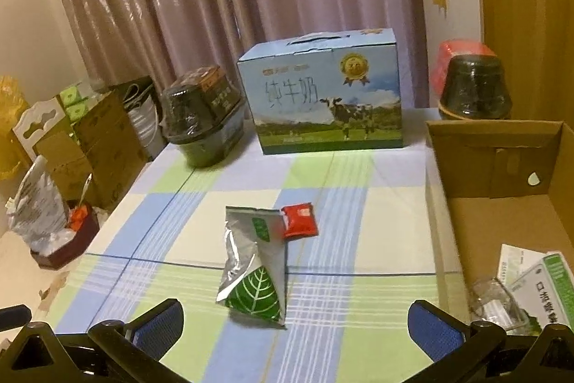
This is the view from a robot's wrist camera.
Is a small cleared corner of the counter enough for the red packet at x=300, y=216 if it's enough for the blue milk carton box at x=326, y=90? Yes.
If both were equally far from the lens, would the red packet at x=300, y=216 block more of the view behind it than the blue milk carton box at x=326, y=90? No.
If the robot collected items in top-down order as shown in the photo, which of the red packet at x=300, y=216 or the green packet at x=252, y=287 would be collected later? The green packet.
